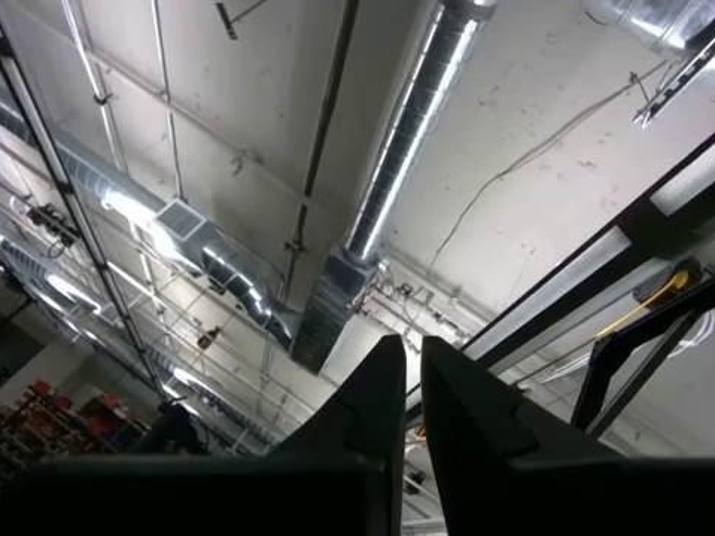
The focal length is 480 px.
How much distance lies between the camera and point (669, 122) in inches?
70.68

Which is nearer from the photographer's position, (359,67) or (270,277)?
(359,67)

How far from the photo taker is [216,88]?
2968mm

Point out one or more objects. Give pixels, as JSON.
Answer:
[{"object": "ceiling", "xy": [413, 365]}]

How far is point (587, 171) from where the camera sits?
2109 millimetres

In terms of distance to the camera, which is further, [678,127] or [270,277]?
[270,277]

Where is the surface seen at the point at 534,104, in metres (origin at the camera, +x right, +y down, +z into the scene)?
(0.753, -0.695, 2.038)

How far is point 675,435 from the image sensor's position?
9.690 feet

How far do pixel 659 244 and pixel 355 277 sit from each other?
2.173 m

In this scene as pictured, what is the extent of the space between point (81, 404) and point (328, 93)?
512.6cm

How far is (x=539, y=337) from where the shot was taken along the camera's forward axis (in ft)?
6.011

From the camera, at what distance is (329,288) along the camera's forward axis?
3.507 metres

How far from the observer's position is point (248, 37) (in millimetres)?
2578

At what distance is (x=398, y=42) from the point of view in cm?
216.1

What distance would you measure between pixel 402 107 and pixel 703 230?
128.1 cm

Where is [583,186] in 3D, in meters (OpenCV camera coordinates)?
(1.031, -0.370, 2.172)

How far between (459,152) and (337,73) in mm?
730

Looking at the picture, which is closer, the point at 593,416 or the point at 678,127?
the point at 593,416
